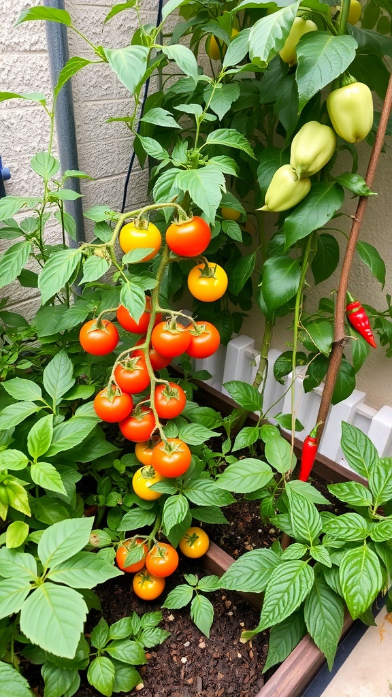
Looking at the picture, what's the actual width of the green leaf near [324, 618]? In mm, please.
42 mm
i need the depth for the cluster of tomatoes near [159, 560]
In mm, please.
703 mm
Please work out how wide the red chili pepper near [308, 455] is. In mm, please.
17 mm
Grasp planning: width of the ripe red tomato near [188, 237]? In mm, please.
47 mm
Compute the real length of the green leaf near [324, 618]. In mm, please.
100 mm
